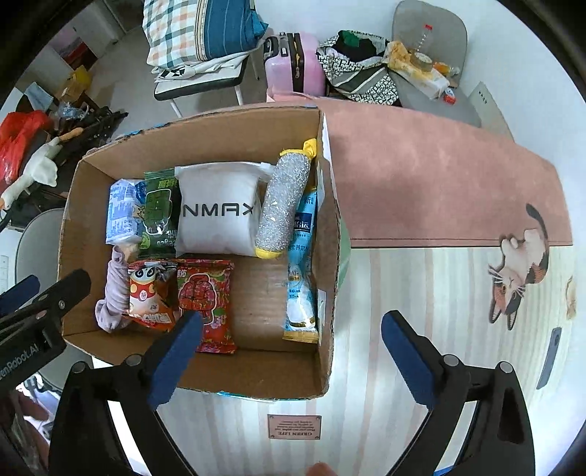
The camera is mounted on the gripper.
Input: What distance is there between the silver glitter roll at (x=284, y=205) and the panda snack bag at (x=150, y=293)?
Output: 17.9 centimetres
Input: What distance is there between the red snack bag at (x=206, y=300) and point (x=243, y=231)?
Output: 8.6 centimetres
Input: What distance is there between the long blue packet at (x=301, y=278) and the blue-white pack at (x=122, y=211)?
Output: 26.0 centimetres
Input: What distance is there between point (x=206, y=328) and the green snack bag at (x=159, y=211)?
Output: 15.1 centimetres
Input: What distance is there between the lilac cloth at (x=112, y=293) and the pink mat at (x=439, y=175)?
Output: 50.2 centimetres
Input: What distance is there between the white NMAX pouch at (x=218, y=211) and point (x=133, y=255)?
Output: 15.5 centimetres
